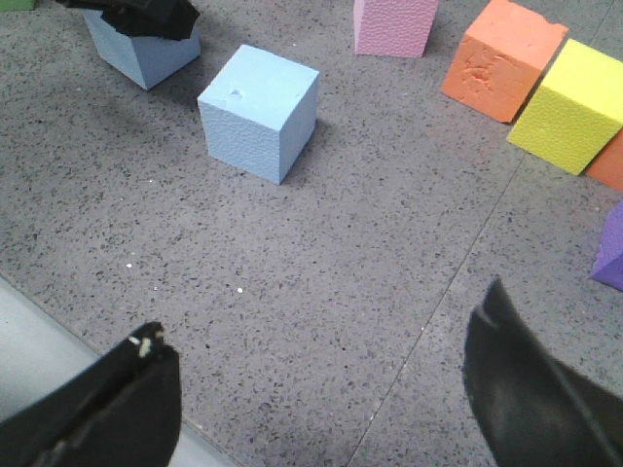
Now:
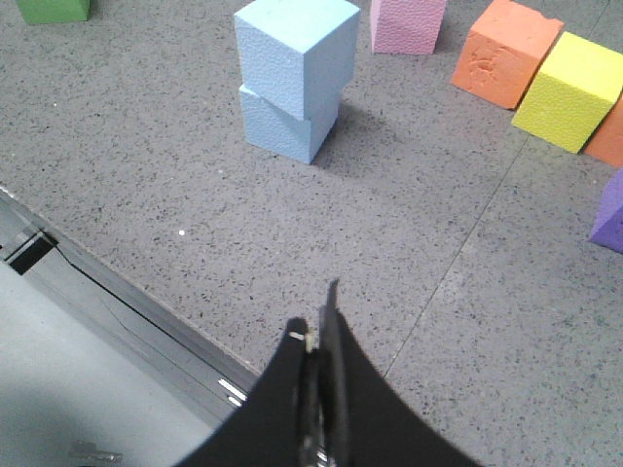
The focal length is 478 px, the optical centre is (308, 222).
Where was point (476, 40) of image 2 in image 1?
[471, 46]
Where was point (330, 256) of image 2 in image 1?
[301, 294]
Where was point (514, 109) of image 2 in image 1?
[510, 123]
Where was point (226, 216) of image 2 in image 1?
[182, 245]
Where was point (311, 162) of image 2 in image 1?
[282, 182]
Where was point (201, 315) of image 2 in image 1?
hidden
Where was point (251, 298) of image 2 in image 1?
[207, 346]
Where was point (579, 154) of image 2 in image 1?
[580, 176]
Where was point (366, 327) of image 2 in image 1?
[340, 382]
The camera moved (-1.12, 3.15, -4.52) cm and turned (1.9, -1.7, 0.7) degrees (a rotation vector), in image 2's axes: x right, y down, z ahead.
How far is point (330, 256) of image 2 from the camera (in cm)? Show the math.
Same point in image 1: (301, 294)
Lens distortion: small
Corrected for the turn = (301, 294) rotated by (-1.9, 1.7, -0.7) degrees = (316, 310)
Parallax in y = 310 − 256 = 54 px
Pixels from centre = 310 − 222 = 88 px
Depth = (focal length × move down − pixels from centre × move ahead) ÷ parallax = (478 × 3.15 − 88 × (-4.52)) ÷ 54 = (1505.7 − (-397.76)) ÷ 54 = 1903.46 ÷ 54 = 35.2 cm
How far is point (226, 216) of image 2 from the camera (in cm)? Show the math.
Same point in image 1: (182, 245)
Lens distortion: small
Corrected for the turn = (182, 245) rotated by (-1.9, 1.7, -0.7) degrees = (197, 262)
Parallax in y = 262 − 216 = 46 px
Pixels from centre = 262 − 222 = 40 px
Depth = (focal length × move down − pixels from centre × move ahead) ÷ parallax = (478 × 3.15 − 40 × (-4.52)) ÷ 46 = (1505.7 − (-180.8)) ÷ 46 = 1686.5 ÷ 46 = 36.7 cm
